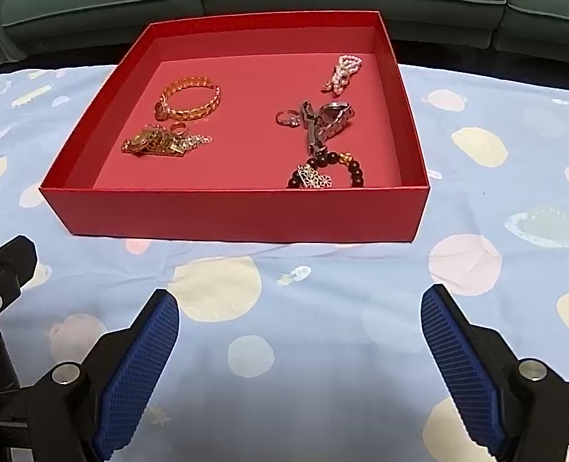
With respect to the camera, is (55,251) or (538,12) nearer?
(55,251)

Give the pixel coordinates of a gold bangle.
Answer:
(188, 100)

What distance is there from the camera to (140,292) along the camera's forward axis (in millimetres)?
233

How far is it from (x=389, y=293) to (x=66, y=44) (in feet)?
3.848

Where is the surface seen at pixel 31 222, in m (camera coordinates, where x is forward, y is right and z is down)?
(0.275, -0.202, -0.001)

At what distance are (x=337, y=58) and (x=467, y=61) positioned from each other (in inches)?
29.17

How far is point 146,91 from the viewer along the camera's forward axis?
364 mm

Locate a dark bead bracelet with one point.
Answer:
(326, 171)

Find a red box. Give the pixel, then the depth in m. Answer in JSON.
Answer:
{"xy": [232, 217], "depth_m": 0.229}

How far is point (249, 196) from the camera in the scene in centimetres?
21.2

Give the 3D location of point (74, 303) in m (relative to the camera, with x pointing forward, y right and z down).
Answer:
(0.230, -0.134, 0.050)

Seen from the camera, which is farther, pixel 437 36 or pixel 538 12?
pixel 437 36

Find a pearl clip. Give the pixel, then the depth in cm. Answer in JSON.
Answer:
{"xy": [344, 71], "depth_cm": 33.3}

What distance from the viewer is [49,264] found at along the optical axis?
0.818 feet

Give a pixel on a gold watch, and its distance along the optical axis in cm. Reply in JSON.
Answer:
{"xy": [160, 142], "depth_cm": 30.2}

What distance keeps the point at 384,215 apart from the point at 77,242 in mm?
209

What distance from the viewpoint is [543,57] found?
2.497 feet

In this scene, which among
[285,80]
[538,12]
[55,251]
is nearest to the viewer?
[55,251]

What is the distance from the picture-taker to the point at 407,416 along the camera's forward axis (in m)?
0.177

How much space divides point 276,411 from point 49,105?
1.260ft

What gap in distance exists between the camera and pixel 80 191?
8.67 inches

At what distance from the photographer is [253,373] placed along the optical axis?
20.0cm
